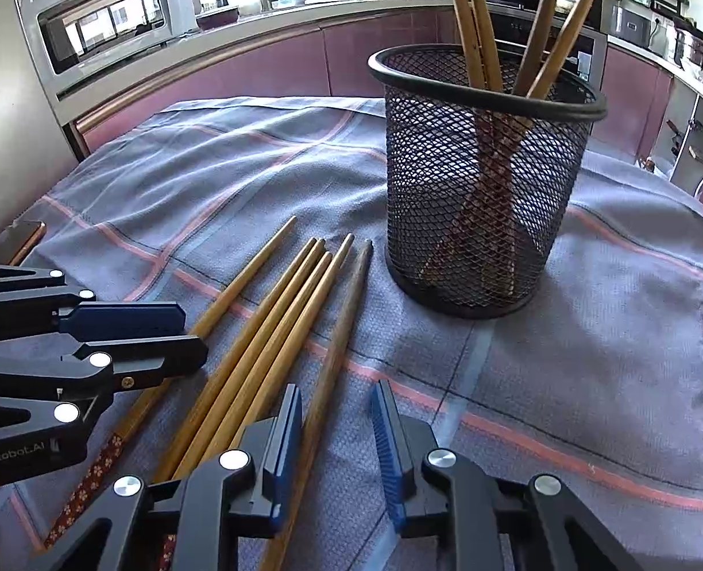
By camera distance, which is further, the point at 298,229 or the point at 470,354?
the point at 298,229

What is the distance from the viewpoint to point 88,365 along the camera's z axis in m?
0.09

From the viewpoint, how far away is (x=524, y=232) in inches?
4.58

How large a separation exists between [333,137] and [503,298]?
0.635 feet

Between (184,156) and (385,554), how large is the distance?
0.31 meters

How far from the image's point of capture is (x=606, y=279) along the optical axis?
15.3 cm

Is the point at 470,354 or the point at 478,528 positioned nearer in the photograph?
the point at 478,528

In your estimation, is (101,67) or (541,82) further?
(101,67)

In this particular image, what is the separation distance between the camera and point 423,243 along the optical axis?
136 millimetres

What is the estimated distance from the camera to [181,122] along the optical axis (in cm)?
33.9

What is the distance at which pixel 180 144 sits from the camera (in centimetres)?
29.3

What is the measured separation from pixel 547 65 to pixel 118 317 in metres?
0.21

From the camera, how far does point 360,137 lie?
10.31 inches

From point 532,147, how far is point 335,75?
1054mm

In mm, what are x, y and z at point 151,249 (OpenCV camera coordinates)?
(-122, -24, 192)

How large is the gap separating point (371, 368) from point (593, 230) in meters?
0.16

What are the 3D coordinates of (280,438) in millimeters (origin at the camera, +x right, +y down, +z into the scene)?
(-19, 41, 87)

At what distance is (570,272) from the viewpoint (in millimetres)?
159

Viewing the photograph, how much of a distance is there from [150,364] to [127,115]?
586mm

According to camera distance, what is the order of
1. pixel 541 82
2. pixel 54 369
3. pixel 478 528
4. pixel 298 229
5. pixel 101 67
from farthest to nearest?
pixel 101 67 → pixel 298 229 → pixel 541 82 → pixel 54 369 → pixel 478 528

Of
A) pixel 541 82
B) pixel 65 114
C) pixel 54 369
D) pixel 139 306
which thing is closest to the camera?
pixel 54 369

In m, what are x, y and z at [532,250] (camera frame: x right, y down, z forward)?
(0.071, -0.014, 0.125)

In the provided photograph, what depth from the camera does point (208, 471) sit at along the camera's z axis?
0.07m
